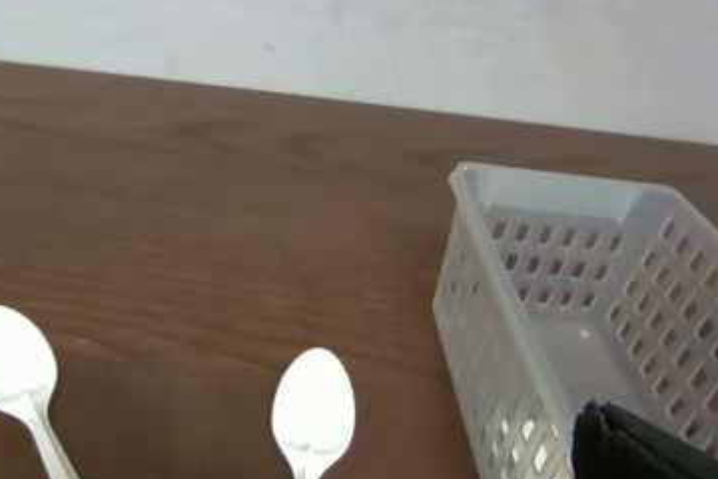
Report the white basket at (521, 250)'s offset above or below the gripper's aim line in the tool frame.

0.107 m down

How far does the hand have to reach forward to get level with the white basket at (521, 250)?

0.245 m

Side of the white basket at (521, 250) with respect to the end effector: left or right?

right

